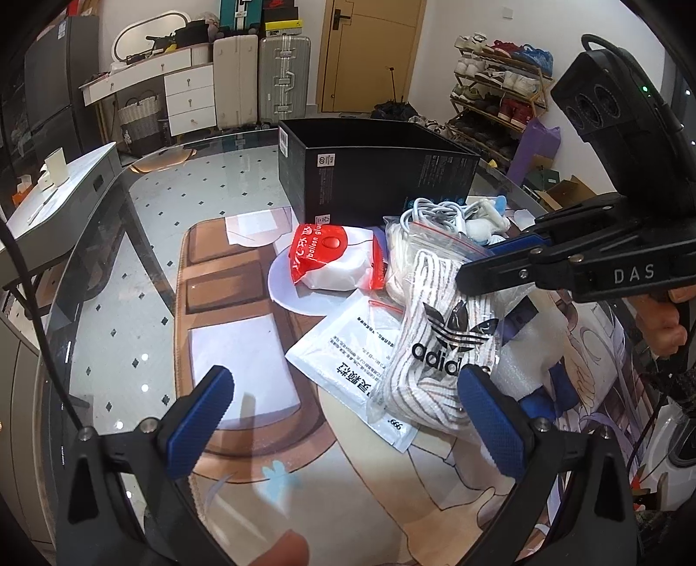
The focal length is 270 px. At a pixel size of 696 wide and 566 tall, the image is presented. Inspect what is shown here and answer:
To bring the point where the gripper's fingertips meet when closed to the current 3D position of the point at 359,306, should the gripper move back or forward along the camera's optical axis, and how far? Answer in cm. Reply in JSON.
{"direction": "forward", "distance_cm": 3.4}

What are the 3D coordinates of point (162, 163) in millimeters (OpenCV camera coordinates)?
(-316, -216, 342)

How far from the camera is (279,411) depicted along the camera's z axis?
0.412 feet

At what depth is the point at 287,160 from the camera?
0.219 meters

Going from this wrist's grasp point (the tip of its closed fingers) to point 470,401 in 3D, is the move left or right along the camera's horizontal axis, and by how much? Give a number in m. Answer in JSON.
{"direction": "right", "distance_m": 0.051}

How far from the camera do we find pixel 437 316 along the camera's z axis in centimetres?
13.6

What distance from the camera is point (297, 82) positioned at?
4.495 feet

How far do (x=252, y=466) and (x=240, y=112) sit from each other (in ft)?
6.434

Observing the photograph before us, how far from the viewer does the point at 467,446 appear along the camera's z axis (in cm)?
12.0

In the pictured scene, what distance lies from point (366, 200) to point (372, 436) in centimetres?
17.1

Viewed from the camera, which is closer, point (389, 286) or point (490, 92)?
point (389, 286)

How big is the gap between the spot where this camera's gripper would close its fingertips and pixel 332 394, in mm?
23

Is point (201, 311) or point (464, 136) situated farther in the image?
point (464, 136)

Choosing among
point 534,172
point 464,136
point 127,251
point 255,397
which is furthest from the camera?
point 464,136

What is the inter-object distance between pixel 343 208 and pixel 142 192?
0.302 metres

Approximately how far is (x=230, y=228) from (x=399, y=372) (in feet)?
0.600

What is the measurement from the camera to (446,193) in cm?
23.5

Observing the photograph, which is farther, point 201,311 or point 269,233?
point 269,233

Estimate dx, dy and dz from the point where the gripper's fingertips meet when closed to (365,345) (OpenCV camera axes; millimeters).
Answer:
(11, -3, 19)

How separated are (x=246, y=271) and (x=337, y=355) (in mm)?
92

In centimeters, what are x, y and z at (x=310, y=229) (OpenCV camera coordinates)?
(-2.5, -4.2, 18.5)

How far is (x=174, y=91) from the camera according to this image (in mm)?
1089

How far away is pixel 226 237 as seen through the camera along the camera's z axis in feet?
0.674

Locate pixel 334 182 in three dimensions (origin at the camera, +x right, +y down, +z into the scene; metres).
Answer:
(-0.008, -0.079, 0.186)

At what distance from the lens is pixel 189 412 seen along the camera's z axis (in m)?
0.071

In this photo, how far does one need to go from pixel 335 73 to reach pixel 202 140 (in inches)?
83.62

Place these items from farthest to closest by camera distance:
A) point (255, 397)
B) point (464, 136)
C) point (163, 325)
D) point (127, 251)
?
point (464, 136)
point (127, 251)
point (163, 325)
point (255, 397)
